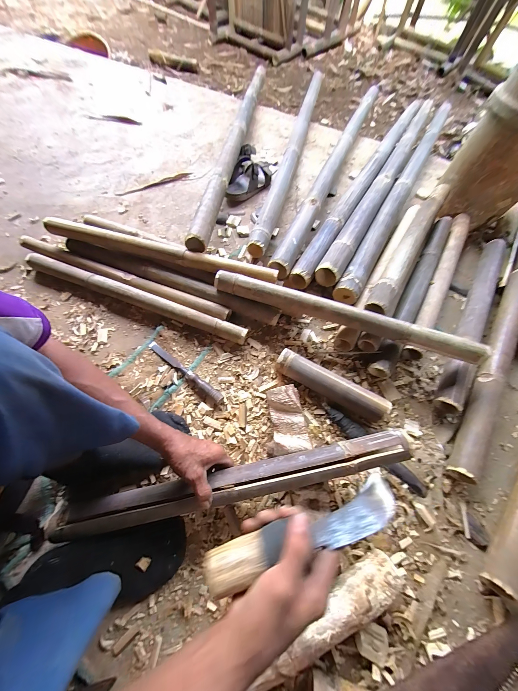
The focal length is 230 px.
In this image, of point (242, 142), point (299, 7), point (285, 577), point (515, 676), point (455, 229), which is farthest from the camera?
point (299, 7)

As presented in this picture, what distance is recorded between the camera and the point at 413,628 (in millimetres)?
393

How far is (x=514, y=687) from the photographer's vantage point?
0.371 metres

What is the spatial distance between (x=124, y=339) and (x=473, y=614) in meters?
0.917

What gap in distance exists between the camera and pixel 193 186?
2.849 ft

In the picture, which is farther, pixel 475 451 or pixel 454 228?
pixel 454 228

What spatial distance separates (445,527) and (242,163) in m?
1.207

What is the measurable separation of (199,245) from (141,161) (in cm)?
66.2

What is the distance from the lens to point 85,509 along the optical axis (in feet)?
1.322

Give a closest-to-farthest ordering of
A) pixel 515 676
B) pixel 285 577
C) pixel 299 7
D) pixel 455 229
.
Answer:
1. pixel 285 577
2. pixel 515 676
3. pixel 455 229
4. pixel 299 7

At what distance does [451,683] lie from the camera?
35.3 cm

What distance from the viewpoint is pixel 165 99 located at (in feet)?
3.593

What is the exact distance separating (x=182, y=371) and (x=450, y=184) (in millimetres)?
1102

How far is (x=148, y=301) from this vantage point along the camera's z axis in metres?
0.595

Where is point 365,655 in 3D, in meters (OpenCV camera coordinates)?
(0.173, 0.506, 0.373)

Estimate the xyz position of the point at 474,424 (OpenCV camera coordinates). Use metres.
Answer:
(0.485, 0.178, 0.513)

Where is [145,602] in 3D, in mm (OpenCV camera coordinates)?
(-198, 447, 397)

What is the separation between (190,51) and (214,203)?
2185 mm

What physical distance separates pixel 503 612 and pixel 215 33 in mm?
3147

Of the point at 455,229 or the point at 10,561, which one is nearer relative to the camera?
the point at 10,561

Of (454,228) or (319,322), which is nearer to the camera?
(319,322)

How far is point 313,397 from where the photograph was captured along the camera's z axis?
551mm

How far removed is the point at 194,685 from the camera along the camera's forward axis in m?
0.202
